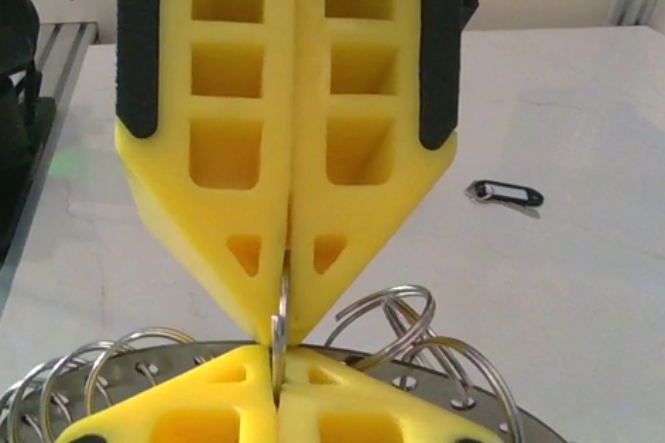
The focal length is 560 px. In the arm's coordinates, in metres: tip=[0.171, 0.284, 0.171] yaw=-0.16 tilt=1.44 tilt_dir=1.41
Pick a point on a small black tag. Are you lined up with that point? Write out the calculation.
Small black tag: at (506, 192)
Going straight down, the gripper lands at: (279, 376)
Gap right in the picture ~ 0.171 m
Gap up in the picture ~ 0.272 m
Picture right, in the arm's axes = (cos(yaw), sin(yaw)) = (cos(-0.16), sin(-0.16)) = (0.987, -0.159)
Picture up, in the arm's axes = (-sin(yaw), cos(yaw)) = (0.159, 0.987)
Move = gap right * picture right + gap up * picture up = 0.171 * (0.987, -0.159) + 0.272 * (0.159, 0.987) = (0.212, 0.241) m
New position = tip + move = (0.171, 0.284) + (0.212, 0.241) = (0.383, 0.525) m
Length of the move = sqrt(0.212**2 + 0.241**2) = 0.321 m
Lined up (within 0.02 m)? 0.321 >= 0.02, so no
